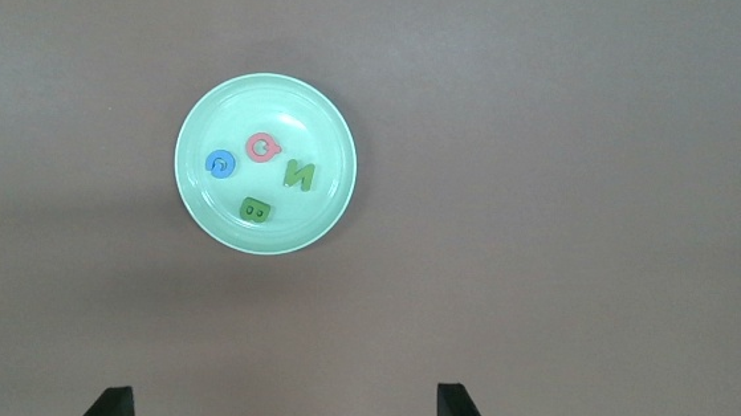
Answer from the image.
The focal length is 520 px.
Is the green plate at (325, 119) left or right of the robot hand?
The answer is right.
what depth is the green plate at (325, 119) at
It's roughly 56.5 cm from the lens.
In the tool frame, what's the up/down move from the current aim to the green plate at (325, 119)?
Offset is 10.9 cm up.
